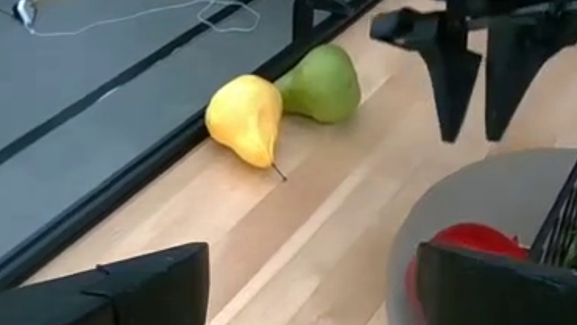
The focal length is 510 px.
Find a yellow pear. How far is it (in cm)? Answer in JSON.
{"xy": [245, 105], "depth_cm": 50.5}
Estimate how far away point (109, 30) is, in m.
2.58
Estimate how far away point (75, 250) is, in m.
0.46
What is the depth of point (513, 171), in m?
0.53
